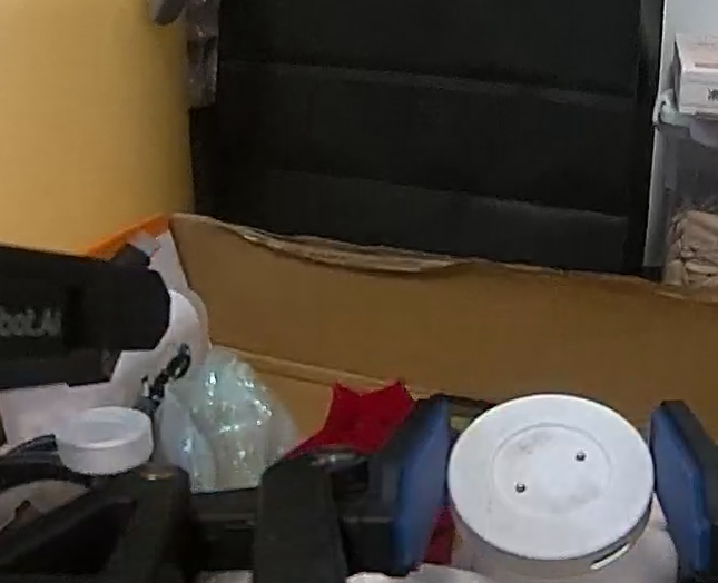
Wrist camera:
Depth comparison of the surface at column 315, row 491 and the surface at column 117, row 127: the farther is the surface at column 117, row 127.
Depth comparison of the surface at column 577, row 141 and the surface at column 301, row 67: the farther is the surface at column 301, row 67.
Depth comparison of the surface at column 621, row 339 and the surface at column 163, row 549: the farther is the surface at column 621, row 339.
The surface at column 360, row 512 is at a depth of 9.5 cm.
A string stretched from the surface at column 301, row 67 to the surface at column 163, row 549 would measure 41.4 cm.
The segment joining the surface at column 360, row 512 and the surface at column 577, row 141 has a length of 34.1 cm.
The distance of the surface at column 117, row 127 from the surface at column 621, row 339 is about 25.6 cm.
